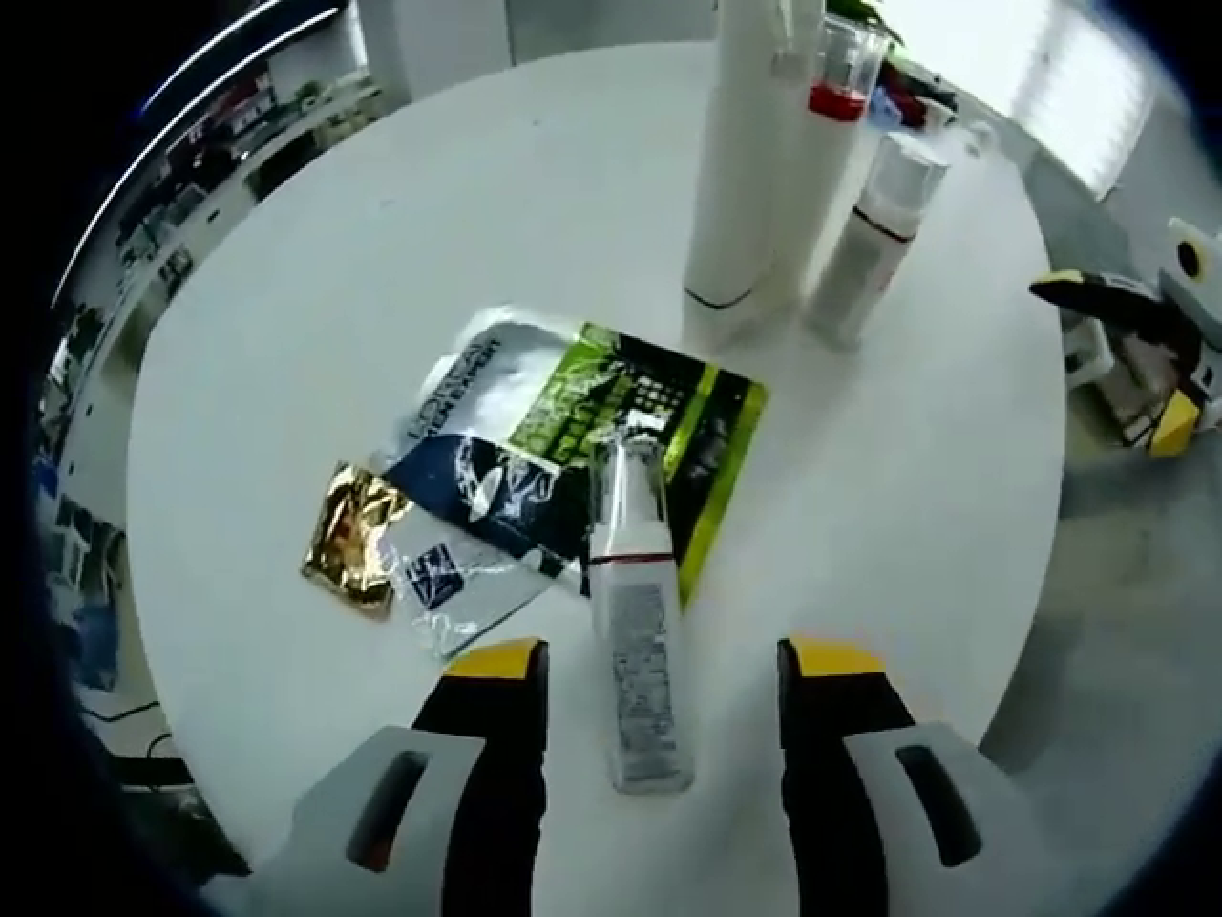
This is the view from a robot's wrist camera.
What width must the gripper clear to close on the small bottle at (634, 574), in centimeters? I'd say 2.7 centimeters.
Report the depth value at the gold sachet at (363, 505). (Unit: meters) Approximately 0.156 meters.
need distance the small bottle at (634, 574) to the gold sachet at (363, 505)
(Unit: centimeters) Somewhere around 13.7 centimeters.
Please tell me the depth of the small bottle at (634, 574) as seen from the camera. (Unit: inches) Somewhere near 4.8 inches.
